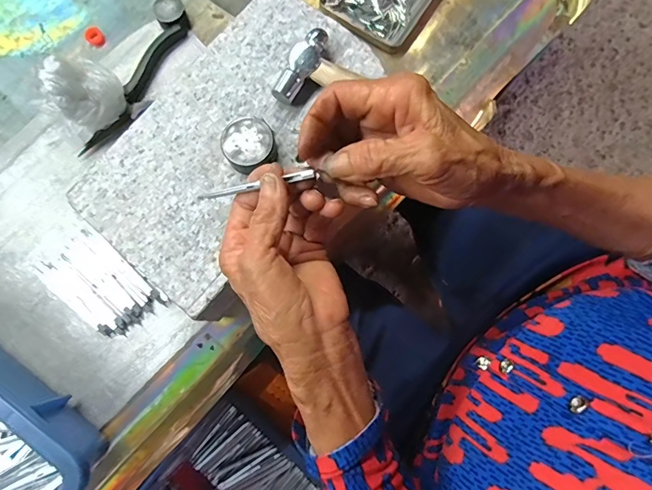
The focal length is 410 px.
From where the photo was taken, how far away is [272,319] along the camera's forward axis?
0.218m

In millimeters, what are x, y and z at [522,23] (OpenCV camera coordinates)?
(202, -227, 416)

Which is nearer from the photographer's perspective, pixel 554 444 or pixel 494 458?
pixel 554 444

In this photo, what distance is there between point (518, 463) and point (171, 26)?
47.3 centimetres

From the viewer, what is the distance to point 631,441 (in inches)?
7.96

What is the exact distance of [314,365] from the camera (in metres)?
0.225

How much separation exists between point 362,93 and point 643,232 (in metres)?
0.218

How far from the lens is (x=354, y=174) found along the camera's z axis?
0.740 feet

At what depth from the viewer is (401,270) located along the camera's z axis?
0.906m

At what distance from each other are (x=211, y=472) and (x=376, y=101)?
0.531 m

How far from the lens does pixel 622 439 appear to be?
0.681 feet

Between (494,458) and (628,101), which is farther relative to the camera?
(628,101)

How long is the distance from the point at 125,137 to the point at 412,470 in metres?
0.368

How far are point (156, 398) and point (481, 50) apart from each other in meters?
0.455

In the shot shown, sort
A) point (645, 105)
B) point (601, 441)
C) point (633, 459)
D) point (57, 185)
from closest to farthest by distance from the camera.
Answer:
point (633, 459), point (601, 441), point (57, 185), point (645, 105)

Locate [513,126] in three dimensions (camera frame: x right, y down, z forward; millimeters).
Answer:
(444, -280, 962)

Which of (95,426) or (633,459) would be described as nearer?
(633,459)

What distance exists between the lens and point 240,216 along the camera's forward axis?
257mm

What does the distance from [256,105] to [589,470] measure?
0.315 m

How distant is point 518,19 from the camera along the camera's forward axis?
0.414 metres

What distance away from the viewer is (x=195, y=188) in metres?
0.307

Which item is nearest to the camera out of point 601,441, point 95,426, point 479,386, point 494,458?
point 601,441

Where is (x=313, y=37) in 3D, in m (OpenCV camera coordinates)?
(-0.010, -0.159, 0.311)
